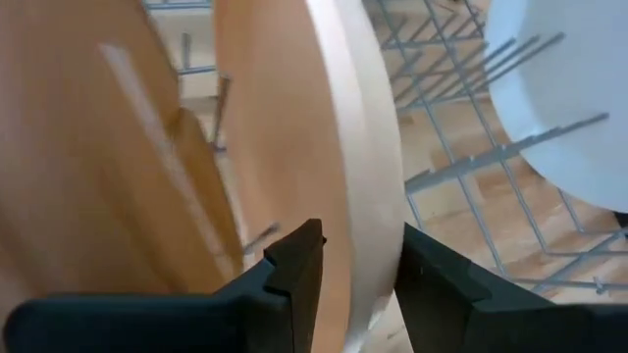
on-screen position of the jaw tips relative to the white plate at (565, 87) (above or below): Below.
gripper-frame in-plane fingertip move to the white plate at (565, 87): Right: 0.201 m, up: 0.038 m.
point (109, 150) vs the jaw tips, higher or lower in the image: Higher.
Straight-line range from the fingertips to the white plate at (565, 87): 0.274 m.
